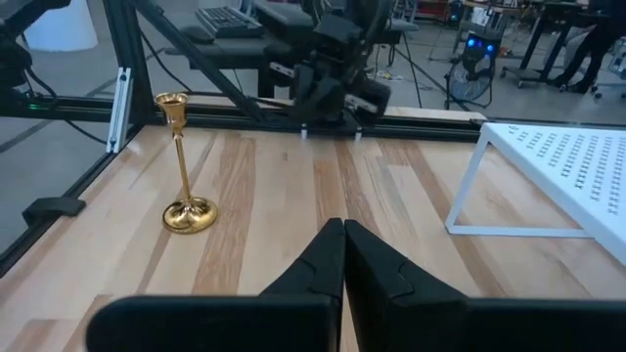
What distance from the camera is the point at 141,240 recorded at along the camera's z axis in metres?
0.363

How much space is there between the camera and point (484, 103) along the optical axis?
3339mm

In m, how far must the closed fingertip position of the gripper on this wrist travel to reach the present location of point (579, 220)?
0.217

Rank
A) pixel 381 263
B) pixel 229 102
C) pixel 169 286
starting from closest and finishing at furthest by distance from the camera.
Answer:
pixel 381 263, pixel 169 286, pixel 229 102

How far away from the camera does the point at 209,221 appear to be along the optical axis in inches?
15.49

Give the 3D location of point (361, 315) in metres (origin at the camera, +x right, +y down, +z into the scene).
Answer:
(0.012, 0.033, 0.077)

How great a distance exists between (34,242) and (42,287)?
0.073 m

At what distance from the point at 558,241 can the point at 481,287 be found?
166mm

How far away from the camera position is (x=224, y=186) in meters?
0.464

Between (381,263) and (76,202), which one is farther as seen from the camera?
(76,202)

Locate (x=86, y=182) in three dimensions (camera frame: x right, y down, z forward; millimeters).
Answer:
(-317, 5, 440)

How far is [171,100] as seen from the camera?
32.0cm

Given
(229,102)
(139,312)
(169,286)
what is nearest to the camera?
(139,312)

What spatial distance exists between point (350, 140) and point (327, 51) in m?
0.226

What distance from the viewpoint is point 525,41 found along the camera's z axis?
4.401m

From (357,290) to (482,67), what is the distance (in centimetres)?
397.9

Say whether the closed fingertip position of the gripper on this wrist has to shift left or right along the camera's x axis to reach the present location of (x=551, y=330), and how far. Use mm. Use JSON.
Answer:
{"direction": "right", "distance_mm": 16}

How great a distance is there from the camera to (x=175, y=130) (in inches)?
13.09

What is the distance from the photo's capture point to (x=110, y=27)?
510mm

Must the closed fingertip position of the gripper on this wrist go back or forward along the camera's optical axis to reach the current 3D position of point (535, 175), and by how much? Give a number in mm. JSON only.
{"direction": "forward", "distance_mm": 161}

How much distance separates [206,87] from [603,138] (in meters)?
0.698

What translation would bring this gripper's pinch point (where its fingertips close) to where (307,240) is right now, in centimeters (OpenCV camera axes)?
(-1.8, 5.6, 27.8)

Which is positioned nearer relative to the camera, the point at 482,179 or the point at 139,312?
the point at 139,312

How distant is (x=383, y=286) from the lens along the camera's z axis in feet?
0.202

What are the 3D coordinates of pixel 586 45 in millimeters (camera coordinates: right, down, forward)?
(3204, -1567, 3713)
